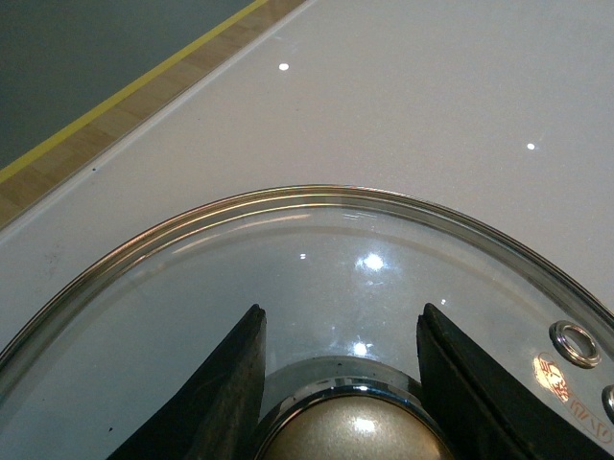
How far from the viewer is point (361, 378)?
0.266 feet

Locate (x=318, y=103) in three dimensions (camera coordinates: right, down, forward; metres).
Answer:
(0.007, -0.081, 0.238)

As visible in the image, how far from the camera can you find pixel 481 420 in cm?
6.8

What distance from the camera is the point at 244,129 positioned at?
22.2 centimetres

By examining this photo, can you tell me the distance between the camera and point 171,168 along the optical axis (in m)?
0.203

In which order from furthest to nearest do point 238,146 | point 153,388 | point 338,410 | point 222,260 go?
point 238,146, point 222,260, point 153,388, point 338,410

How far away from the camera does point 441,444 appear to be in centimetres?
7.1

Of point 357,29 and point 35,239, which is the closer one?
point 35,239

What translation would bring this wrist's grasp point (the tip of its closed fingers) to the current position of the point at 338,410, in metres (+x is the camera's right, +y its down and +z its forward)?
(-0.003, 0.013, -0.028)

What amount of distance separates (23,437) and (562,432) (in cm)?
16.1

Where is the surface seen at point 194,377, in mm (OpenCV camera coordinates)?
(-21, 27, 72)

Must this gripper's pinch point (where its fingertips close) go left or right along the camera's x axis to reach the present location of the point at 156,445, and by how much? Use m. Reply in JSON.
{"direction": "left", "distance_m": 0.032}

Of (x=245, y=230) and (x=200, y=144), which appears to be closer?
(x=245, y=230)

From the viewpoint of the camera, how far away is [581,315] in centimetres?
14.2

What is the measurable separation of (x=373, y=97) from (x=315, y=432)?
0.215 meters

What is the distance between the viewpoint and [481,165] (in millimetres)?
206

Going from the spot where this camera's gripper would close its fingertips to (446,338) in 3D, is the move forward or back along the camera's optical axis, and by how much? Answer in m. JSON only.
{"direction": "back", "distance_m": 0.019}

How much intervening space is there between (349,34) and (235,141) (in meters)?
0.142

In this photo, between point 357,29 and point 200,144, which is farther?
point 357,29

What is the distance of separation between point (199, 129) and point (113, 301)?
111 mm

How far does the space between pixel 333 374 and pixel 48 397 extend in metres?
0.119

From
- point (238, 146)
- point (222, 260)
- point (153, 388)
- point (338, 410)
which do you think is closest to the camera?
point (338, 410)

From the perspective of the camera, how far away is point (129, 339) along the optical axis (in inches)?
5.94

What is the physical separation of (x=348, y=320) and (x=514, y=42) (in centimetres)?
25.6

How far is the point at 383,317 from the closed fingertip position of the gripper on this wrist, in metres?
0.060

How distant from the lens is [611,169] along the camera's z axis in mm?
204

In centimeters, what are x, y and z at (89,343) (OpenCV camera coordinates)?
(-8.5, 4.3, 15.0)
